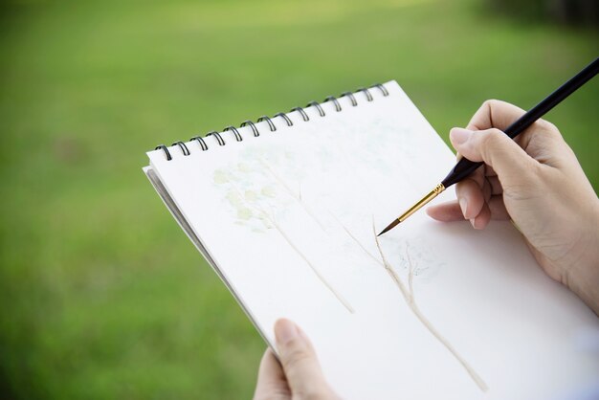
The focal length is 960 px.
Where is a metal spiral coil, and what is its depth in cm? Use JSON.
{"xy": [272, 122], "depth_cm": 81.1}
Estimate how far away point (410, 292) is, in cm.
71.1
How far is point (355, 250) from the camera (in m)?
0.735
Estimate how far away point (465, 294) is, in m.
0.716
